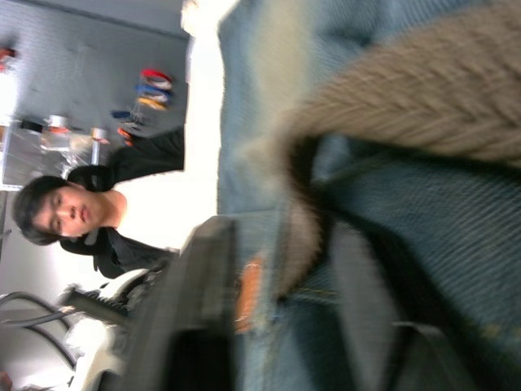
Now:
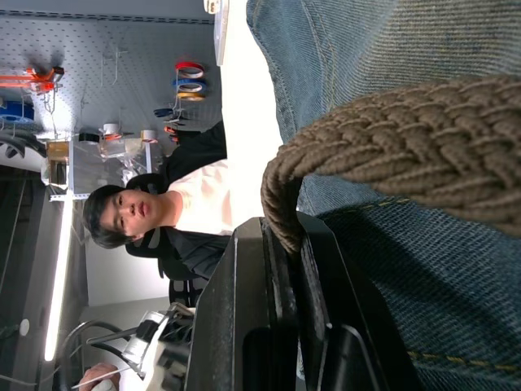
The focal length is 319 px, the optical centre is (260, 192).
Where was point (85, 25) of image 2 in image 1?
[49, 14]
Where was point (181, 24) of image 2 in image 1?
[153, 34]
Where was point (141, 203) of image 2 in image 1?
[82, 206]
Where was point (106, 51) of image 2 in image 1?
[68, 43]
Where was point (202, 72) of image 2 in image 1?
[167, 83]
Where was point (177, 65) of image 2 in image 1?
[143, 71]
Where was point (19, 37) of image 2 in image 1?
out of view
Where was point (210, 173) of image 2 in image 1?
[161, 183]
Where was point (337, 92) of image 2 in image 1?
hidden
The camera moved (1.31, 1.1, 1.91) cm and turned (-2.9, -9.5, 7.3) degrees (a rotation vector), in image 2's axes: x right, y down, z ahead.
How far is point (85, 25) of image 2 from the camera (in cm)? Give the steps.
Same point in image 1: (49, 14)
Lens distortion: small
Corrected for the turn = (49, 14) rotated by (2.9, 9.5, -7.3) degrees = (94, 34)
Parallax in x = 94 − 85 = 9 px, too small to triangulate
Depth by eye ≈ 81.2 cm
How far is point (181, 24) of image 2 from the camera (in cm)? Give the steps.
Same point in image 1: (153, 34)
Lens distortion: small
Corrected for the turn = (153, 34) rotated by (2.9, 9.5, -7.3) degrees = (188, 33)
Parallax in y = 33 − 24 = 9 px, too small to triangulate
Depth by eye ≈ 83.8 cm
